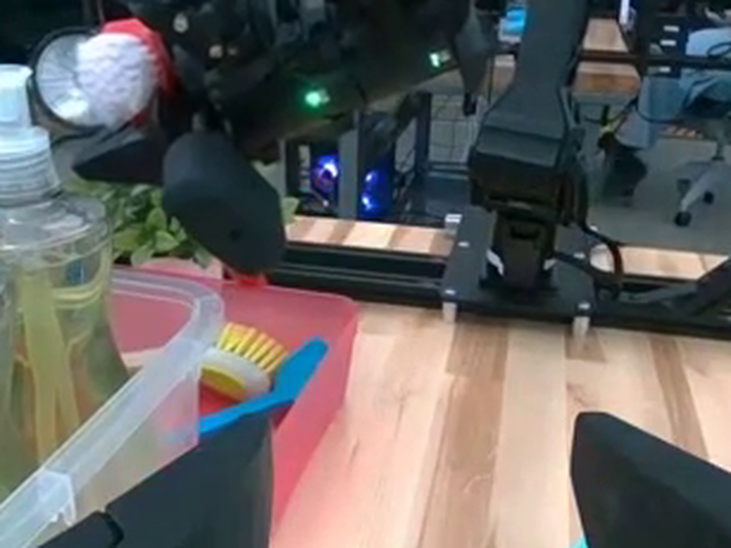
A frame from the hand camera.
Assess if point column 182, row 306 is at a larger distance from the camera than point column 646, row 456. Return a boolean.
true
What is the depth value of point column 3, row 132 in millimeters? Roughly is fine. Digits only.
264
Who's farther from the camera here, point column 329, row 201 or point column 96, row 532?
point column 329, row 201
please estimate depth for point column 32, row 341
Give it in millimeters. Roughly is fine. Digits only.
264
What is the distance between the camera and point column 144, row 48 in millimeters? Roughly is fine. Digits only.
340
